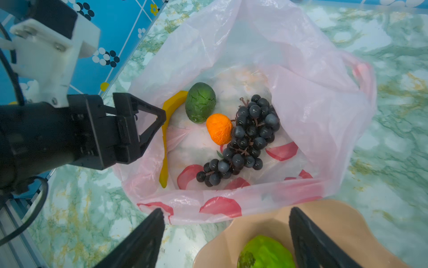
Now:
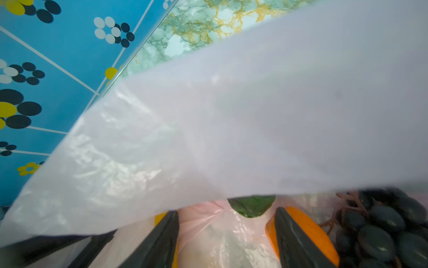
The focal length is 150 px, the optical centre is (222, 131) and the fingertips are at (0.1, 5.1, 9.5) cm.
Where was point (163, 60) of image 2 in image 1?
[142, 68]
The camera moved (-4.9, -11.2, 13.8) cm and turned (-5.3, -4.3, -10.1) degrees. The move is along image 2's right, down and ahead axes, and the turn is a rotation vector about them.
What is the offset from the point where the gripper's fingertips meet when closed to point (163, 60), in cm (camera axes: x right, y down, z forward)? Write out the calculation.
In image 1: (142, 68)
Lens distortion: small, but non-square pixels can throw off triangulation
Depth ≈ 26.6 cm
Right of the camera ≈ -10.4 cm
Down from the camera ≈ -11.8 cm
From the fingertips = (right, down, depth) - fingertips = (-10.4, -11.8, 26.6) - (0.1, 5.1, 9.5) = (-10.5, -16.9, 17.1) cm
Would closing now pinch that exact spot? no
